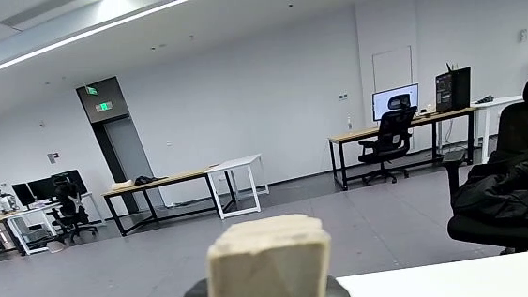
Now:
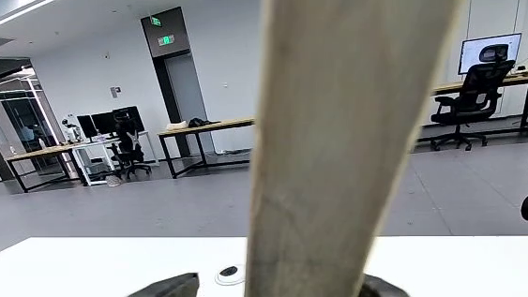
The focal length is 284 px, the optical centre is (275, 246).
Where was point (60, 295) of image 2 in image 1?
out of view
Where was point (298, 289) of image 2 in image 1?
moved
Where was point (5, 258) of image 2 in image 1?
out of view
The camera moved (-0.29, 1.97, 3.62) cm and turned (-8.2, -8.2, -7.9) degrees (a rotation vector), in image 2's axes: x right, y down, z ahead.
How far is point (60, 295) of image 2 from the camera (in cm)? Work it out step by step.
In image 1: out of view, so can't triangulate
Depth ≈ 44.3 cm
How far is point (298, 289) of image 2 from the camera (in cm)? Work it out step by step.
In image 1: it moved, so can't triangulate
Depth ≈ 7.0 cm
